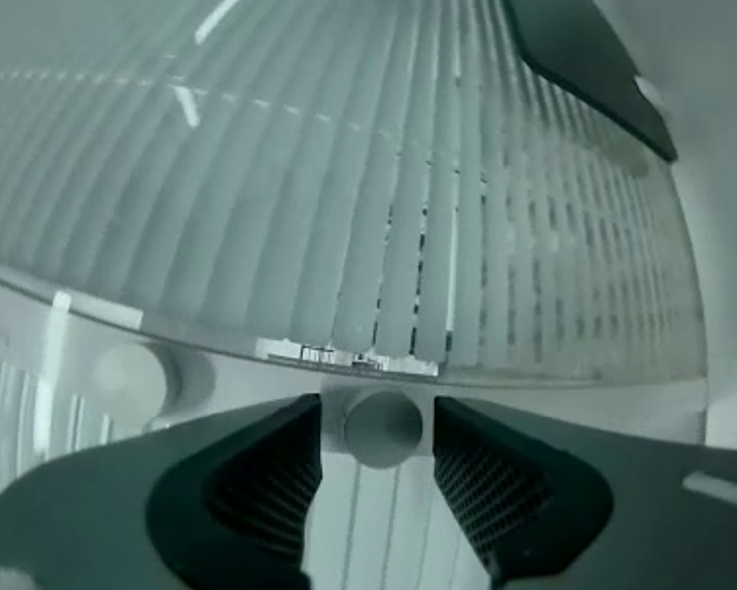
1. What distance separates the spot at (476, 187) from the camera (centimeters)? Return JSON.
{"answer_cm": 17.6}
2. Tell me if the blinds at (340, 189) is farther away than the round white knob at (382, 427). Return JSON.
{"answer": true}
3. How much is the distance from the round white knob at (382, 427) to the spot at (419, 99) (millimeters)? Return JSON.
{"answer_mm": 206}
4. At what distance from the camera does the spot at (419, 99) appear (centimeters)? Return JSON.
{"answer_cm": 18.3}
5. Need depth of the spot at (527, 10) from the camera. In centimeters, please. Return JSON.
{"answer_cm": 19.7}
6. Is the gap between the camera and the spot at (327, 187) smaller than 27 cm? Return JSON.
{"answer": true}
